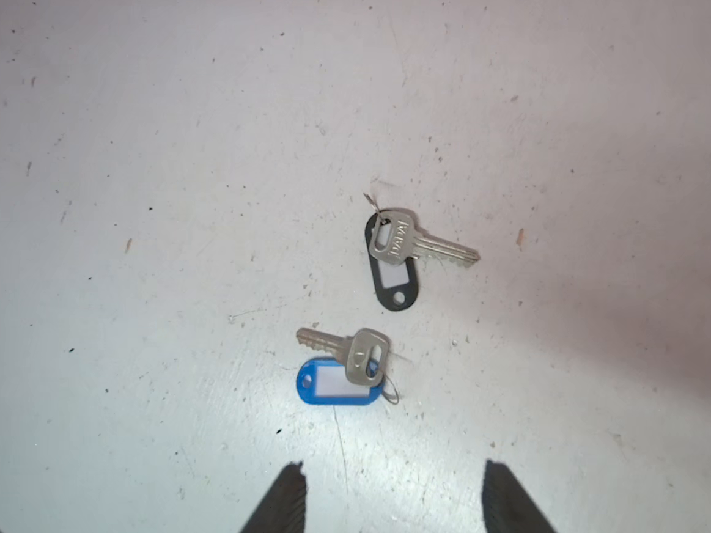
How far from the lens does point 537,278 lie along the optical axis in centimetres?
18.0

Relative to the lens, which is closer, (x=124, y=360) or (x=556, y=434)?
(x=556, y=434)

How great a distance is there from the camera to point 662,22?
0.164 meters

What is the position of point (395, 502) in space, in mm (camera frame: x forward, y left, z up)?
(202, -20, -107)

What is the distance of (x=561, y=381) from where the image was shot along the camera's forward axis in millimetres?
174

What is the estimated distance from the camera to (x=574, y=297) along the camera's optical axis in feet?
0.569

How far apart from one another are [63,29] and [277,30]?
19.5 centimetres

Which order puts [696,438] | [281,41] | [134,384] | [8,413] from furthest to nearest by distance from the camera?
[8,413], [134,384], [281,41], [696,438]

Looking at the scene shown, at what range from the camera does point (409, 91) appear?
0.210m

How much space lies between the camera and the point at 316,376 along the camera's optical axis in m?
0.221

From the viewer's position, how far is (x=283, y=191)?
0.782 ft

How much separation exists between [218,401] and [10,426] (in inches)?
7.49

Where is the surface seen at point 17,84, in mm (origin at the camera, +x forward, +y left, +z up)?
(345, 266, 137)

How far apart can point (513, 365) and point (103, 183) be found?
0.289 metres

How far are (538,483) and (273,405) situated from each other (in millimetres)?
138

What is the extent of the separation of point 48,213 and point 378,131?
260mm

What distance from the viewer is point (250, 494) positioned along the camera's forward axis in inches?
9.31

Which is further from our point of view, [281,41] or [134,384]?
[134,384]

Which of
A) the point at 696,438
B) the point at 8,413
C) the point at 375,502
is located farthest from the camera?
the point at 8,413

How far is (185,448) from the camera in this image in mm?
257

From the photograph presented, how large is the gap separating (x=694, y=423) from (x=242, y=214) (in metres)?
0.239

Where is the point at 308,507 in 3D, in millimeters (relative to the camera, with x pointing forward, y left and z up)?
(222, 24, -118)

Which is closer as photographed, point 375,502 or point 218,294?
point 375,502
